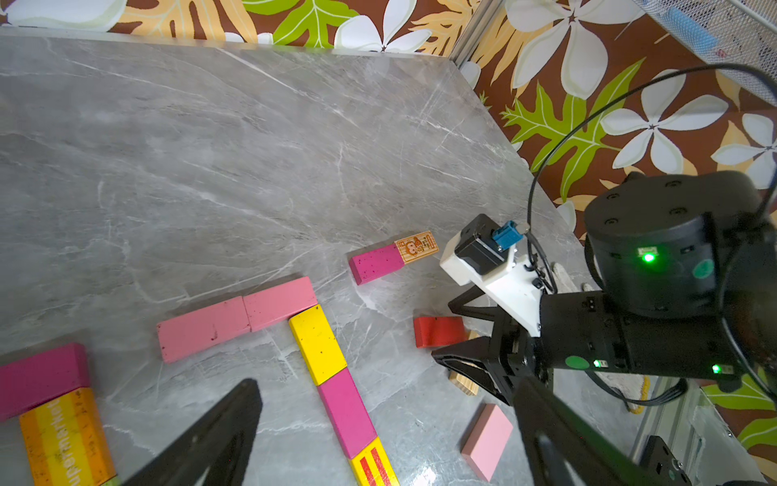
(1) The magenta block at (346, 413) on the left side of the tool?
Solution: Yes.
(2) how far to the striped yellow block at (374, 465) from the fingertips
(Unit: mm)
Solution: My estimate: 184 millimetres.
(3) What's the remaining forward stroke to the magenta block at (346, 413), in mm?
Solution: Around 85 millimetres to go.
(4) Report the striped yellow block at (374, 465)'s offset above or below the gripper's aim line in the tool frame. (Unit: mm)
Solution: It's 173 millimetres down in the gripper's frame.
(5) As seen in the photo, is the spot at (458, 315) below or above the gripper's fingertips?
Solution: The spot at (458, 315) appears above the gripper's fingertips in the photo.
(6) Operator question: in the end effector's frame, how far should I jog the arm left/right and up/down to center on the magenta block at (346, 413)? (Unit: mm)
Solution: Shift 35 millimetres left and 143 millimetres down.
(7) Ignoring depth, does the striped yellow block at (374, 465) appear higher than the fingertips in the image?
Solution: No.
